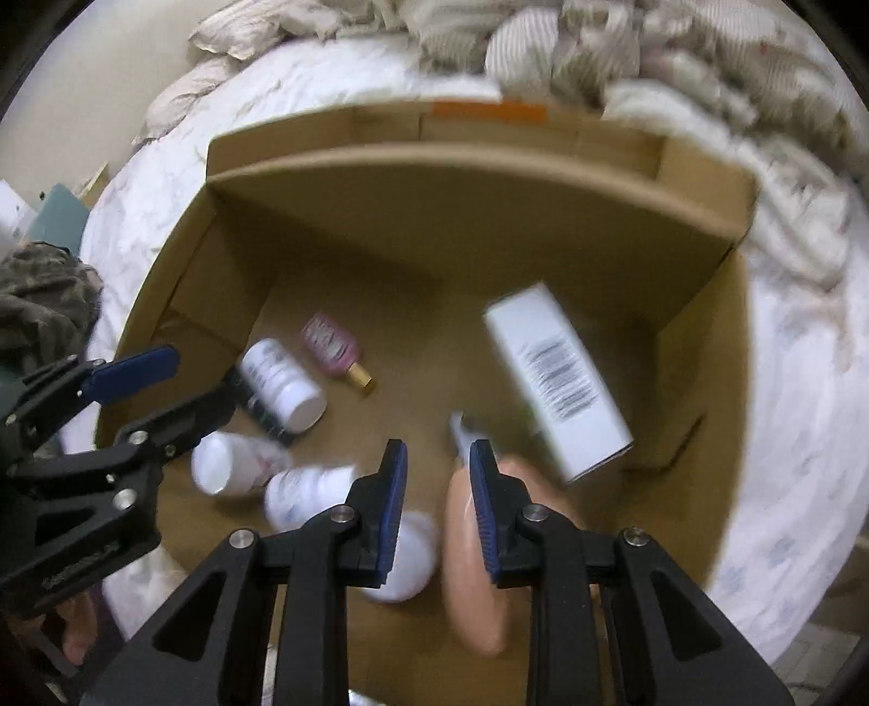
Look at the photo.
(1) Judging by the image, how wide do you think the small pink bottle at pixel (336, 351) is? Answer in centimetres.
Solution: 2.7 cm.
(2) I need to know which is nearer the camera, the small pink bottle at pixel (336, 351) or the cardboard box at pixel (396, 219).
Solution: The cardboard box.
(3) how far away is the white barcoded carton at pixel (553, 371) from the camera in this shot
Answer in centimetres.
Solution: 12.8 cm.
